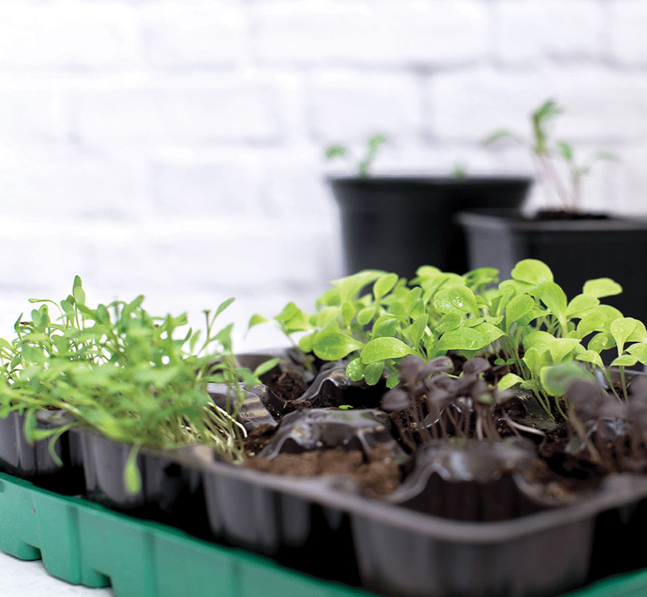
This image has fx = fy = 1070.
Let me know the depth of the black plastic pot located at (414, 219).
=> approximately 22.6 in
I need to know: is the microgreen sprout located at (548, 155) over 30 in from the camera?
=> no
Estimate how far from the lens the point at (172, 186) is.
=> approximately 24.9 in
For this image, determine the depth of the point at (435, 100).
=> approximately 25.0 in
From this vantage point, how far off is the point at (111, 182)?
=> approximately 24.9 in
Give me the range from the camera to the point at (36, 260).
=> approximately 24.9 in
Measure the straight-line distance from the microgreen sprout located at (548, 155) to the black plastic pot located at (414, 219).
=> approximately 3.0 in
